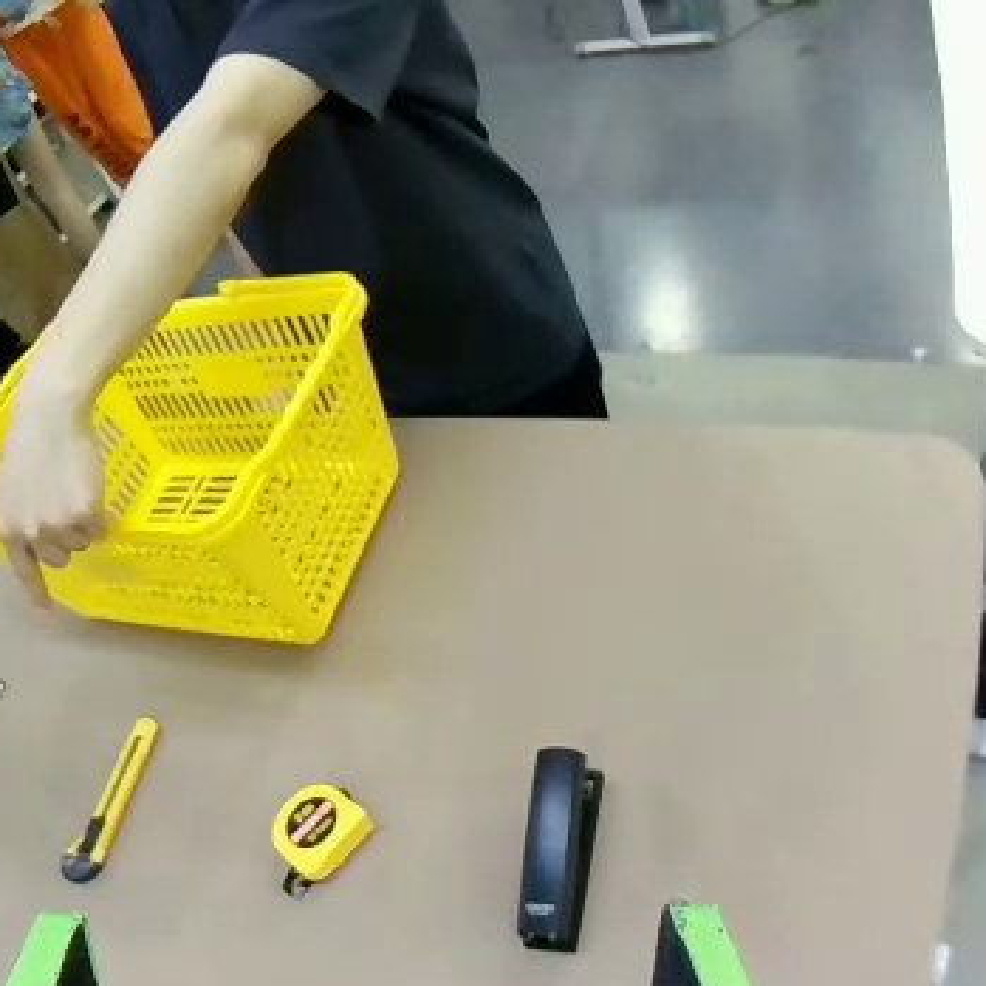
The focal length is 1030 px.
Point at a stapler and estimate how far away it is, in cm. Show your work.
Pixel: (557, 848)
Edge pixels: (543, 951), (572, 749)
Size in the image = sqrt((572 - 543)^2 + (951 - 749)^2) = 204 px
Real size: about 12.0 cm
Distance = focal length * real size / size in the image = 1030 * 12.0 / 204 = 60.6 cm
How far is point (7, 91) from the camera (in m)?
2.193
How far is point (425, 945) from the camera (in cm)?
61.9
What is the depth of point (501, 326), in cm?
96.9
